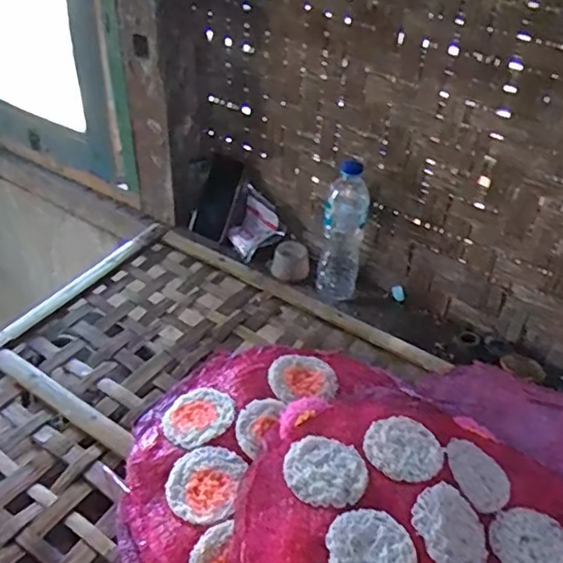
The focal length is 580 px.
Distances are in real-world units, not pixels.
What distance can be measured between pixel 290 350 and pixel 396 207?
28.9cm

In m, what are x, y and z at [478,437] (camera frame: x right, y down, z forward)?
(0.218, 0.173, 0.644)

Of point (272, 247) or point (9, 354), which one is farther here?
point (272, 247)

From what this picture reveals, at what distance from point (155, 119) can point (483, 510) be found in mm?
722

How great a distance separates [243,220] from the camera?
1.016 metres

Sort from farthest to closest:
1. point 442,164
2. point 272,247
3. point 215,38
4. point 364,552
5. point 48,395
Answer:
point 272,247 → point 215,38 → point 442,164 → point 48,395 → point 364,552

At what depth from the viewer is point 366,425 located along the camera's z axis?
0.606 metres

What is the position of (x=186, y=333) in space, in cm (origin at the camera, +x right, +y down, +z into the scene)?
(-12.0, 6.5, 73.1)

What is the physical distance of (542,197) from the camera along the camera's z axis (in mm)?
712

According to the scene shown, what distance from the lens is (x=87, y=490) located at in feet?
1.873

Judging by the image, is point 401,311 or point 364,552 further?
point 401,311

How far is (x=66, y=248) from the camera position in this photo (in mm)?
1221

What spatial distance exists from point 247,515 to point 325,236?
1.558ft

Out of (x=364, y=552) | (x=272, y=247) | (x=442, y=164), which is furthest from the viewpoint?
(x=272, y=247)

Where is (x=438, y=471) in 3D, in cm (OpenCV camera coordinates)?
(15.4, 18.6, 56.6)

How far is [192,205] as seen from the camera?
1037 mm

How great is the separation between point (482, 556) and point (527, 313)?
0.391 metres

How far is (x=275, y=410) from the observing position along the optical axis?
2.028 feet

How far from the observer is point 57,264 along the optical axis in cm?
129.6

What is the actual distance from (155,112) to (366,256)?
407 mm

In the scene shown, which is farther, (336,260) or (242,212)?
(242,212)

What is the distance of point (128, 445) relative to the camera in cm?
59.5

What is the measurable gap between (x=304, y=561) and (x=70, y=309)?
1.423 feet
